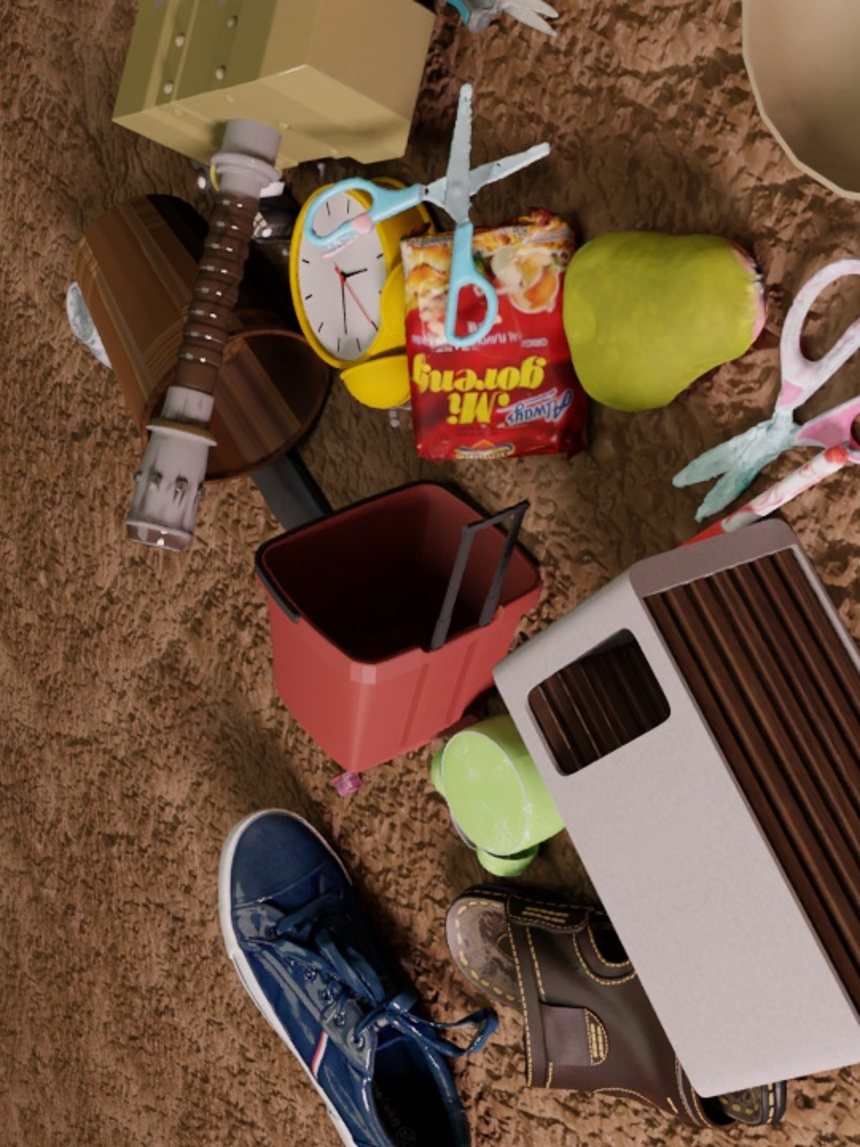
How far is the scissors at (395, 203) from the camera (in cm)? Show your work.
Edges: (466, 84), (350, 243)
True span across the line of sight ≈ 10.2 cm
Span in the image = √((466 - 350)² + (243 - 84)²) = 197 px
Focal length ≈ 1460 px
Distance from the camera = focal length · true span / span in the image = 1460 · 10.2 / 197 = 75.6 cm
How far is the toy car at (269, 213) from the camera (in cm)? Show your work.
Edges: (196, 186), (297, 203)
True span across the line of sight ≈ 6.8 cm
Span in the image = √((297 - 196)² + (203 - 186)²) = 102 px
Distance from the camera = focal length · true span / span in the image = 1460 · 6.8 / 102 = 97.3 cm
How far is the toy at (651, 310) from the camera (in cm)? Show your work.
Edges: (563, 321), (766, 321)
True span across the line of sight ≈ 9.8 cm
Span in the image = 766 - 563 = 203 px
Distance from the camera = focal length · true span / span in the image = 1460 · 9.8 / 203 = 70.5 cm
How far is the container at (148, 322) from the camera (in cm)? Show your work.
Edges: (137, 198), (265, 465)
True span across the line of sight ≈ 20.1 cm
Span in the image = √((265 - 137)² + (465 - 198)²) = 296 px
Distance from the camera = focal length · true span / span in the image = 1460 · 20.1 / 296 = 99.1 cm
